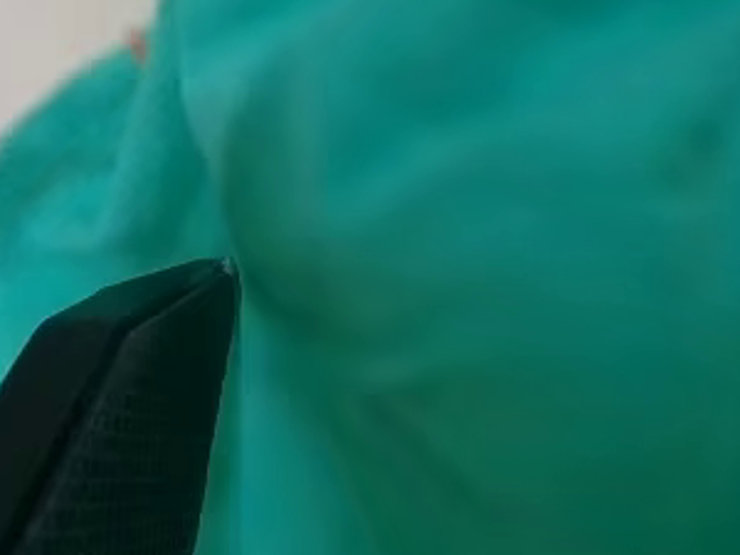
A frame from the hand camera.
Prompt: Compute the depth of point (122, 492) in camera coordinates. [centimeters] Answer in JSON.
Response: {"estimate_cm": 7.8}

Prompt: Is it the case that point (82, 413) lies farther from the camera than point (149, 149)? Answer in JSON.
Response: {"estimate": false}

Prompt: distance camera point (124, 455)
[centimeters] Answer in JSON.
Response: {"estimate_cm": 7.8}

